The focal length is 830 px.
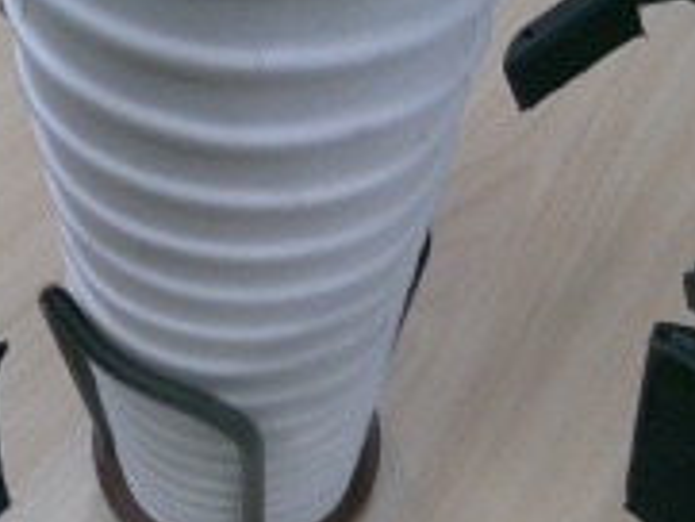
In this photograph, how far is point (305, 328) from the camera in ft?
0.57

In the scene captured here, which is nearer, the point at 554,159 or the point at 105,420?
the point at 105,420

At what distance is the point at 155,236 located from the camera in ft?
0.49

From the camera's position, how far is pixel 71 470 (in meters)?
0.29

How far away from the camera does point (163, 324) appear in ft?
0.56

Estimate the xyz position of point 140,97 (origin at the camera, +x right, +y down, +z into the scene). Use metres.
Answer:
(-0.032, -0.025, 0.127)

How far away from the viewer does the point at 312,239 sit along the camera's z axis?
154 millimetres

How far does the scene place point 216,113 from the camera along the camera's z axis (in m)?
0.13

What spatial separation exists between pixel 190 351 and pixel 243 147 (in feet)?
0.20

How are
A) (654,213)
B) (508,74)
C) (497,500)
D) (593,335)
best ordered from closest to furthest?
(508,74)
(497,500)
(593,335)
(654,213)

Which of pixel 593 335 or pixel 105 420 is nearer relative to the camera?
pixel 105 420

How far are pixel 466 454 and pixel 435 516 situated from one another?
1.17 inches

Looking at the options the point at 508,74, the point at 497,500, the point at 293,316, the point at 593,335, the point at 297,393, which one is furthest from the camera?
the point at 593,335

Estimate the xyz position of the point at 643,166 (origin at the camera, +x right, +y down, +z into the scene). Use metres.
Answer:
(0.147, -0.047, 0.450)

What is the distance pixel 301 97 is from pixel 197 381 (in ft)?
0.27

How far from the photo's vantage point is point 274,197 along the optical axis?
14.3 centimetres

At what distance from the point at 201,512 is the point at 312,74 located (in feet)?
0.56

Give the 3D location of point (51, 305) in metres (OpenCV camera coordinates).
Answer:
(-0.073, 0.011, 0.198)

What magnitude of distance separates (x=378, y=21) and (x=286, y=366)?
0.282 feet

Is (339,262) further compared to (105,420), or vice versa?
(105,420)

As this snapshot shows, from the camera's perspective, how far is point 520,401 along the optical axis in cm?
34.9

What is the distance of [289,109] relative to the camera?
12.9 centimetres
